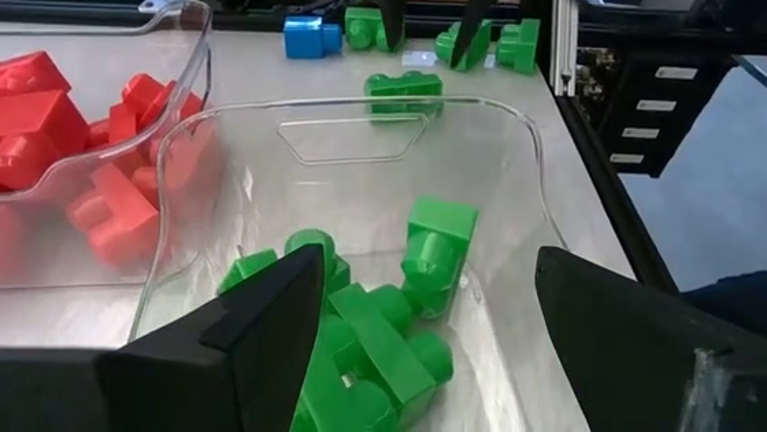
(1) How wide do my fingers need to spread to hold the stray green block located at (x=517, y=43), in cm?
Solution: Best guess: 3.8 centimeters.
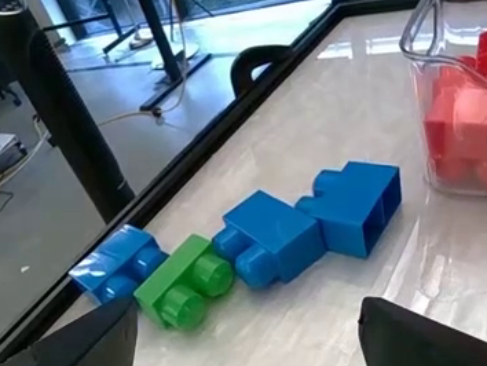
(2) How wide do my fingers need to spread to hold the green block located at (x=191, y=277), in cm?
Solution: Best guess: 6.1 centimeters.
